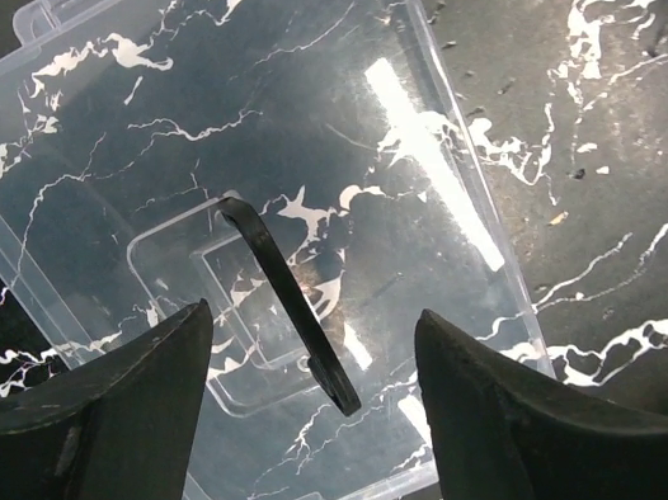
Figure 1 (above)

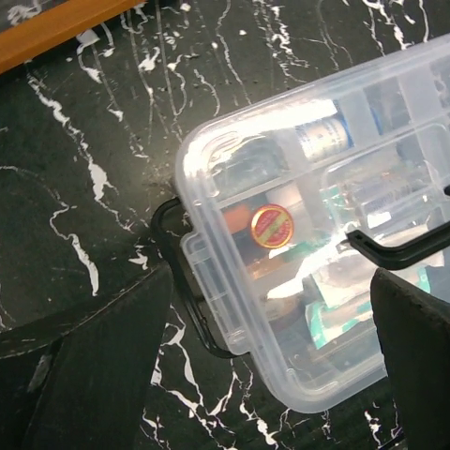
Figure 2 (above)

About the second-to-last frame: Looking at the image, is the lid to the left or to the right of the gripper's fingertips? left
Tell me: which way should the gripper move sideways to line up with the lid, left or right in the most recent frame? right
